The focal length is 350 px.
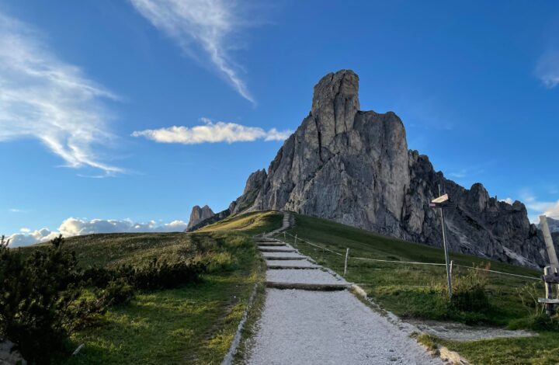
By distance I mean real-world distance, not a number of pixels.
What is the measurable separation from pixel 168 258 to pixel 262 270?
6291 mm

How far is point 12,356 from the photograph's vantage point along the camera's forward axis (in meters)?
6.38

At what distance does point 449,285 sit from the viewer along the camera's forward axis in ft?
41.5

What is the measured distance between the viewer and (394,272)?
20.9 m

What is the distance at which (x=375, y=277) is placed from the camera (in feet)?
63.4

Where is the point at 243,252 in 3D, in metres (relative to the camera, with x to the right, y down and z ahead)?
(-2.88, 5.60, 28.22)

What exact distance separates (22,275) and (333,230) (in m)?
55.4

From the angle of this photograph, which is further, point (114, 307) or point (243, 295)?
point (243, 295)

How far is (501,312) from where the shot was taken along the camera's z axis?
12156mm

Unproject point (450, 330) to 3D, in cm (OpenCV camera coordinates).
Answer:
(507, 438, 1047)

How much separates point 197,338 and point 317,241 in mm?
33467

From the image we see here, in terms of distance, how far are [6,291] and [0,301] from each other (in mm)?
230

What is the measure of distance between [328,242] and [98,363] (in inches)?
1428

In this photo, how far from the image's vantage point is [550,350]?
7.99 metres

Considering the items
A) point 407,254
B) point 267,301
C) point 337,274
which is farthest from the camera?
point 407,254

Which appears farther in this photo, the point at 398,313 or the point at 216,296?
the point at 216,296

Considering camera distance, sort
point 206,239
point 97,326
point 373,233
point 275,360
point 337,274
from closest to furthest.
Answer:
point 275,360 < point 97,326 < point 337,274 < point 206,239 < point 373,233

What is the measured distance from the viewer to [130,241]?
36.4 metres

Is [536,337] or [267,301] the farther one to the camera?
[267,301]

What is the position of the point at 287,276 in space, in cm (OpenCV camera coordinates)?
(45, 517, 1955)

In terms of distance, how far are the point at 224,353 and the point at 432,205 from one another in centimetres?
877

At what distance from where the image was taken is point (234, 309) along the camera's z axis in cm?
1189

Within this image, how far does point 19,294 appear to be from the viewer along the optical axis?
21.4 ft
